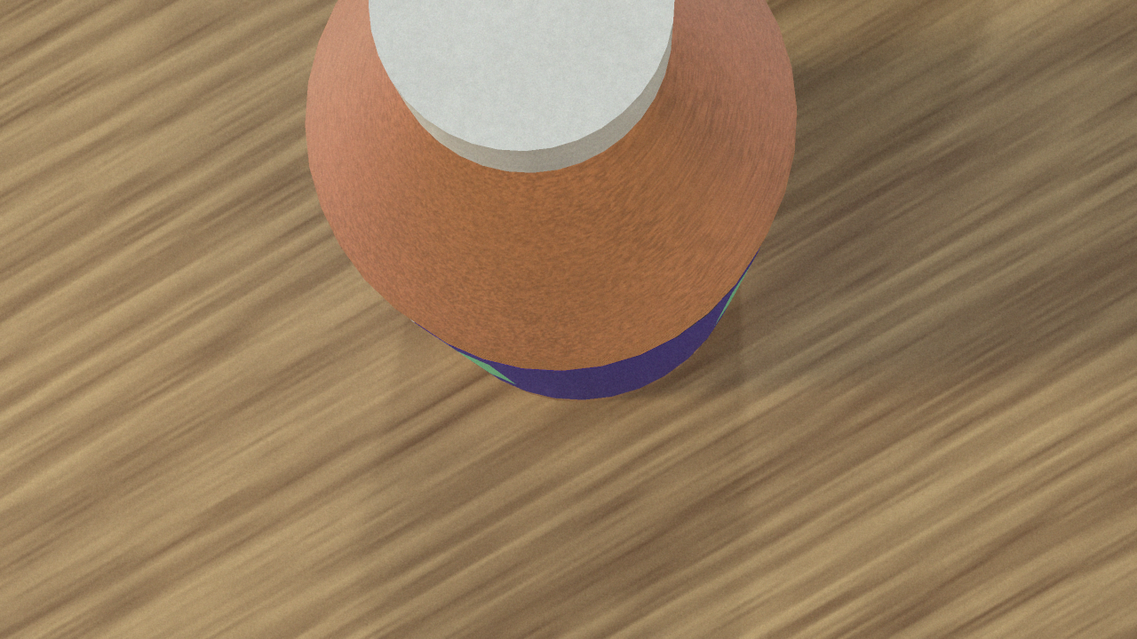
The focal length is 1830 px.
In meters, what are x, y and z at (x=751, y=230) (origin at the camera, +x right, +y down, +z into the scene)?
(0.023, -0.011, 0.232)

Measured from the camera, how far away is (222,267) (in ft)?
1.234

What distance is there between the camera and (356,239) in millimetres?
232

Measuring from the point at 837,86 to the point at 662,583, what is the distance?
0.107 meters

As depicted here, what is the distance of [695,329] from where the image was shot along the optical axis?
0.890ft

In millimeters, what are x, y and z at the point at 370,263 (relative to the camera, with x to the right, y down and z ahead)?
(-25, -7, 233)

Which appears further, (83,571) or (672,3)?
(83,571)

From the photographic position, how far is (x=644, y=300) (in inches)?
8.93

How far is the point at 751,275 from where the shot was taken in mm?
372

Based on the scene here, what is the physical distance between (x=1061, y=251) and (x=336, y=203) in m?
0.189

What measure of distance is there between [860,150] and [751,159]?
0.503 ft

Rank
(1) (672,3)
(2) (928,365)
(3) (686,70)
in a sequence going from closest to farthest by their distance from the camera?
(1) (672,3) → (3) (686,70) → (2) (928,365)

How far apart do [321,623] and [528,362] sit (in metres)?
0.148

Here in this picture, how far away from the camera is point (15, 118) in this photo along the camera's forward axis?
38.0 centimetres

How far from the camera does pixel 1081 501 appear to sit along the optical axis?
14.40 inches

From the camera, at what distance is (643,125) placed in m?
0.201

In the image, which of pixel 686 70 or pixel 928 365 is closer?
pixel 686 70

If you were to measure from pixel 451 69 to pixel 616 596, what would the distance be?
20.7 cm

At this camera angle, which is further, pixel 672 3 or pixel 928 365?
pixel 928 365

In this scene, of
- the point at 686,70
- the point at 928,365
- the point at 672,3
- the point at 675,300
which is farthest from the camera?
the point at 928,365

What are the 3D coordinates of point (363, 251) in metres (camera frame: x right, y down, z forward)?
(-0.026, -0.009, 0.233)

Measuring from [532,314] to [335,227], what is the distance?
3.0 centimetres

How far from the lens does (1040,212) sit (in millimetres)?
371
